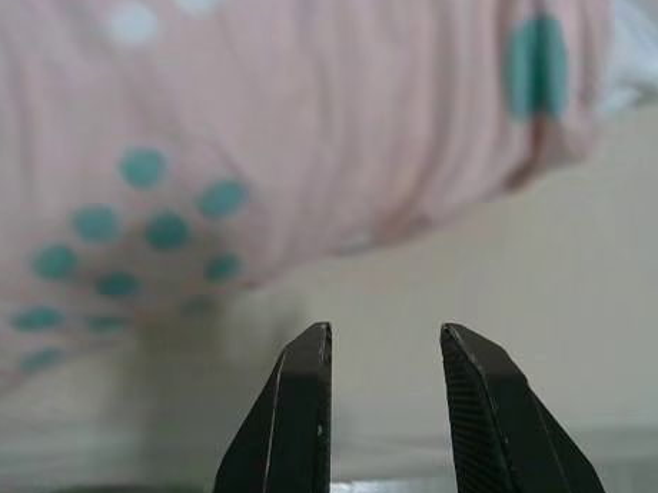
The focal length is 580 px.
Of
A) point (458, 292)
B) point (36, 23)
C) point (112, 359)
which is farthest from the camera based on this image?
point (458, 292)

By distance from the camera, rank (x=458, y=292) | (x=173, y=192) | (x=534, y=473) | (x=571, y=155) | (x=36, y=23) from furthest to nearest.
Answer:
(x=458, y=292)
(x=571, y=155)
(x=173, y=192)
(x=36, y=23)
(x=534, y=473)

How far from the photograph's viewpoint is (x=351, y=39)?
205mm

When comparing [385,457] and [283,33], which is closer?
[283,33]

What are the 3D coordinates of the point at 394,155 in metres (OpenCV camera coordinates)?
(0.026, -0.036, 0.228)

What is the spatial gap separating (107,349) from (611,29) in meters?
0.252

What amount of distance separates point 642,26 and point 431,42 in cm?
8.1

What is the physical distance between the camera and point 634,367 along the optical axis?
1.058 feet

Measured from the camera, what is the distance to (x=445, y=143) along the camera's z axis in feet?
0.759

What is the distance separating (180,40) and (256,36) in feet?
0.082

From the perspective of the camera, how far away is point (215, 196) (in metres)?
0.208

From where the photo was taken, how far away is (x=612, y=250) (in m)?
0.335

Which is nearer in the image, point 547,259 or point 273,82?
point 273,82

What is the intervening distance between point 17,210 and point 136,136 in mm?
44

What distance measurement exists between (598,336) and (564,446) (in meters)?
0.277

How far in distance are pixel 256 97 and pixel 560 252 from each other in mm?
211

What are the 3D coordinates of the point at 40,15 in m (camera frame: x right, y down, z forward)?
(-0.088, -0.070, 0.178)

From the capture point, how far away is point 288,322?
28.7 centimetres

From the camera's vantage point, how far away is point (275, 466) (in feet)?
0.238

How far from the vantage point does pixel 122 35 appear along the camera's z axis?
0.184 meters

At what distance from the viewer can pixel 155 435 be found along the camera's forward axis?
0.272 meters

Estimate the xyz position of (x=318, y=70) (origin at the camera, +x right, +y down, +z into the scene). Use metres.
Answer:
(-0.004, -0.062, 0.204)
